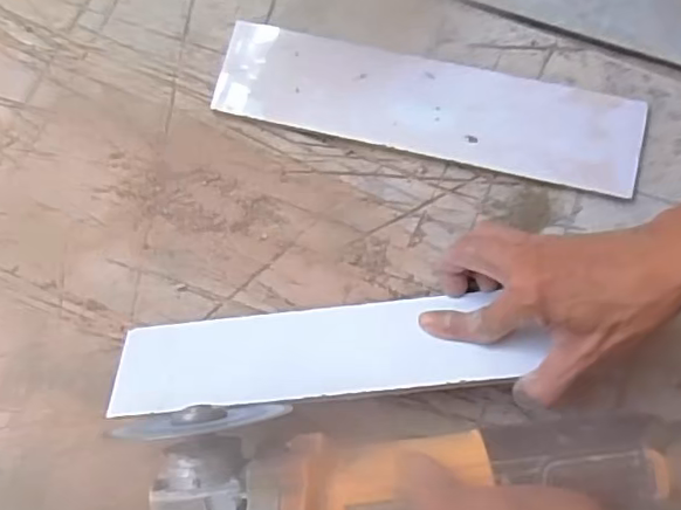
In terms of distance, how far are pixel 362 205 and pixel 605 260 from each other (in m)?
0.173

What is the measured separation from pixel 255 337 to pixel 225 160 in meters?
0.132

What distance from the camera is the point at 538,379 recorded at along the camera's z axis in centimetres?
37.5

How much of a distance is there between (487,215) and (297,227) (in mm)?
132

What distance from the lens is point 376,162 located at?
0.474m

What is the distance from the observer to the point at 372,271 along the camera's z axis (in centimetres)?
45.8

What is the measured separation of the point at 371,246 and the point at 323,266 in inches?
1.41

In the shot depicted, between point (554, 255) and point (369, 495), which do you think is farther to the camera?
point (554, 255)

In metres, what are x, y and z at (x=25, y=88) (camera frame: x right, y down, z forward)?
(-0.231, -0.122, 0.490)

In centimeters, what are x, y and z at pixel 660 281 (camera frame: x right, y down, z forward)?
(16.9, 1.4, 35.4)

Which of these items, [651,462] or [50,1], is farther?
[50,1]

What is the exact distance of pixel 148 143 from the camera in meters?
0.481

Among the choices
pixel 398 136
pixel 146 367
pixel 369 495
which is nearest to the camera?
pixel 369 495

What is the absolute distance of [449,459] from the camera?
332mm

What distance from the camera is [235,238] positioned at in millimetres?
465

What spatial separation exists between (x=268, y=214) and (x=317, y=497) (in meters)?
0.210

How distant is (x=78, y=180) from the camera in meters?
0.476

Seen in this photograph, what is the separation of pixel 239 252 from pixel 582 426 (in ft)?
0.805

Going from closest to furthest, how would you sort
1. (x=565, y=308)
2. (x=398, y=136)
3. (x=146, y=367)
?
(x=565, y=308) < (x=146, y=367) < (x=398, y=136)

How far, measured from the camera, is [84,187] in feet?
1.559

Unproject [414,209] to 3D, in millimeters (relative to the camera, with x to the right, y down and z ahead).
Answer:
(52, -31, 468)

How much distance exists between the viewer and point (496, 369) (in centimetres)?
39.5

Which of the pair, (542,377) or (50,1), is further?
(50,1)
